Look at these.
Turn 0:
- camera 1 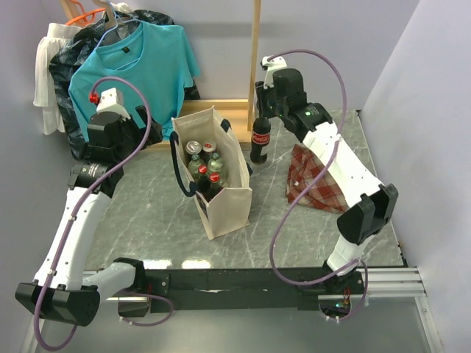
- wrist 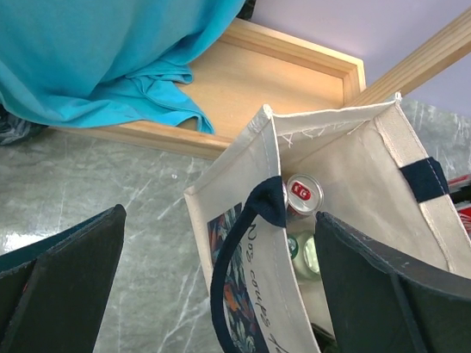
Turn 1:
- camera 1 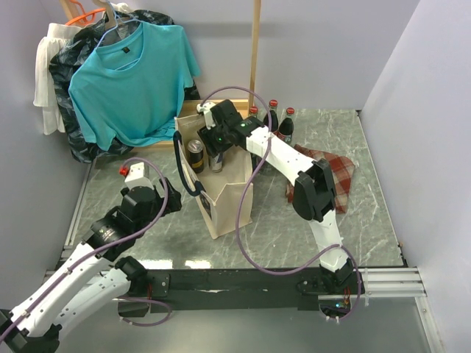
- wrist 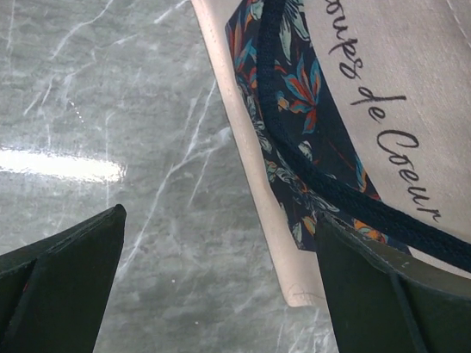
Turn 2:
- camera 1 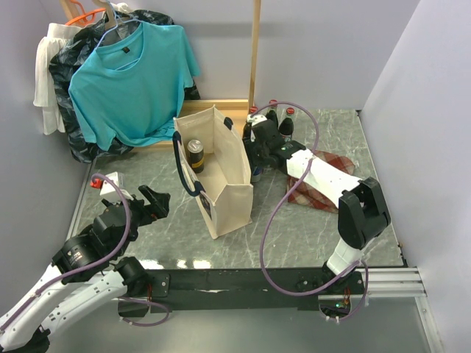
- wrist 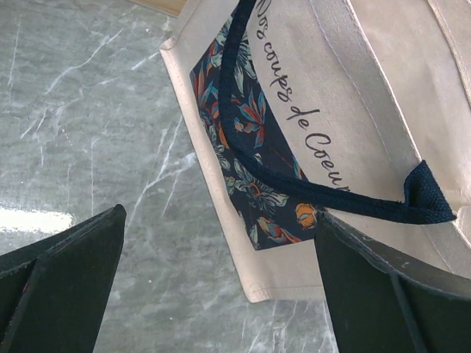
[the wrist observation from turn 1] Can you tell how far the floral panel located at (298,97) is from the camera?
Looking through the camera, the floral panel located at (298,97) is about 216 mm away.
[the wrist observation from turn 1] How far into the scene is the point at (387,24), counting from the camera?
The estimated depth of the point at (387,24) from the camera is 138 mm.
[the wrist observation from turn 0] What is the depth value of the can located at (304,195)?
Measured from the camera, the can located at (304,195) is 398 mm away.
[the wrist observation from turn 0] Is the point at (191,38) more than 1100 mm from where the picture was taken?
no
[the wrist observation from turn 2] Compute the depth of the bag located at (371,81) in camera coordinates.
The distance from the camera to the bag located at (371,81) comes out to 192 mm.
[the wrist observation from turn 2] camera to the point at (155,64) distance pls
Relative to the camera, the point at (155,64) sits at a depth of 428 mm.
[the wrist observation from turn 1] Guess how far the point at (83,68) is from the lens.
The photo places the point at (83,68) at a depth of 305 mm.
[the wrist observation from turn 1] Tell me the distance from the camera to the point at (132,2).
The point at (132,2) appears at a camera distance of 329 mm.
